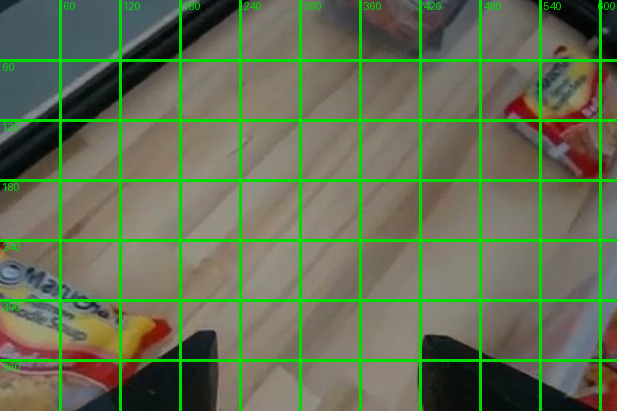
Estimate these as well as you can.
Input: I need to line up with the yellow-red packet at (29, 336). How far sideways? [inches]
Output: 6.6 inches to the left
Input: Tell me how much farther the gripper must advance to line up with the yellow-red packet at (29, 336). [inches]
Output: Roughly 7.6 inches
